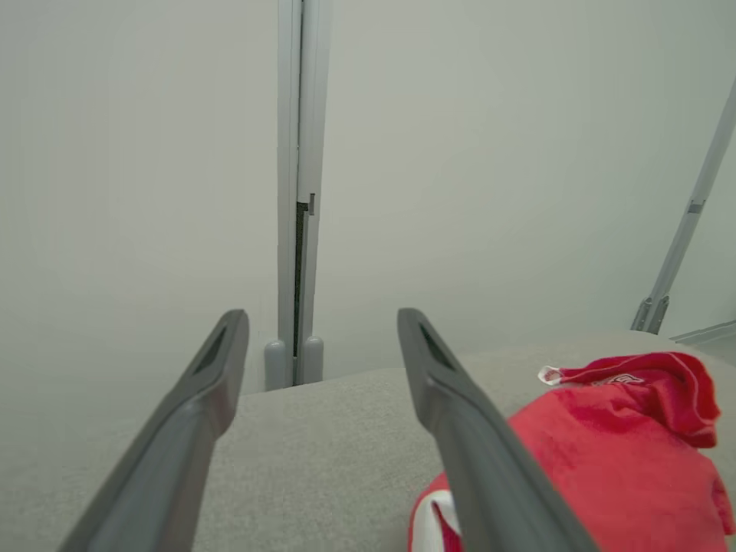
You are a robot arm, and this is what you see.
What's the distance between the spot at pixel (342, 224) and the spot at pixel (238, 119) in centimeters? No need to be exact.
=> approx. 22 cm
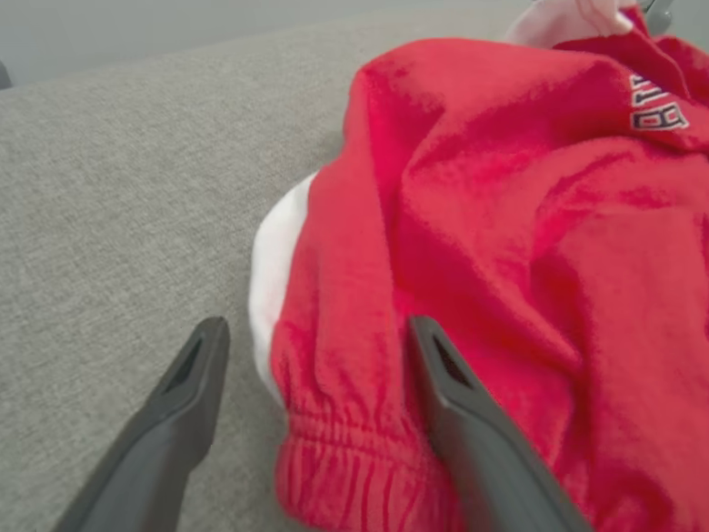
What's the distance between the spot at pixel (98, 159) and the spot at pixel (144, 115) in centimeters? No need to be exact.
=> approx. 4 cm
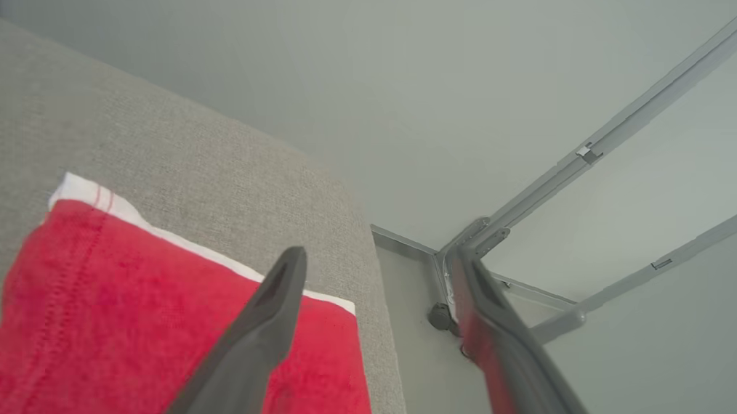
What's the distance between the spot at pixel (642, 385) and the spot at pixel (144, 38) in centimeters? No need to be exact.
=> approx. 101 cm
